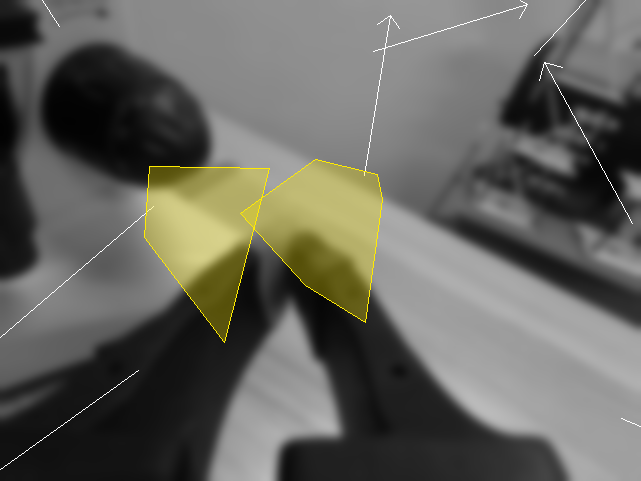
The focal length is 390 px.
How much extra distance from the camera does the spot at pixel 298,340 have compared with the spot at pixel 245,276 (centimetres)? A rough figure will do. Seen from the camera, the spot at pixel 298,340 lies further off than the spot at pixel 245,276 by about 16cm.
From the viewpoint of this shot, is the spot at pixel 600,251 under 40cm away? No.
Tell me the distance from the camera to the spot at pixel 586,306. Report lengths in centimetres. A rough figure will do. The spot at pixel 586,306 lies at roughly 36cm from the camera.
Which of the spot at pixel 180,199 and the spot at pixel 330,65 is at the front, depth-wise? For the spot at pixel 180,199 versus the spot at pixel 330,65, closer to the camera is the spot at pixel 180,199.
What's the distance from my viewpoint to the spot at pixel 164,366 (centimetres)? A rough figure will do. Seen from the camera, the spot at pixel 164,366 lies at a depth of 7cm.
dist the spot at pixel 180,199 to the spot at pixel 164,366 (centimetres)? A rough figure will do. The actual distance between the spot at pixel 180,199 and the spot at pixel 164,366 is close to 20cm.
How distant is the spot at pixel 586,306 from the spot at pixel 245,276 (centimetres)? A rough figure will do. Measured point to point, the spot at pixel 245,276 and the spot at pixel 586,306 are 37cm apart.
